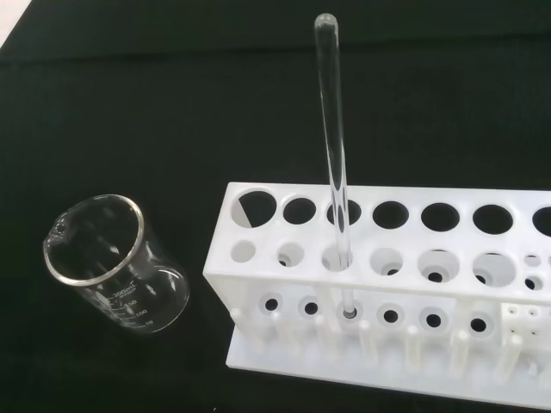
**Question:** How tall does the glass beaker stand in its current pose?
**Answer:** 9.6 centimetres

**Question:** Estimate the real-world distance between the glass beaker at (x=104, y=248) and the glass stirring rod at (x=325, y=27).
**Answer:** 26.8 centimetres

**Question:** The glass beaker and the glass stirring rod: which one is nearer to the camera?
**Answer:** the glass stirring rod

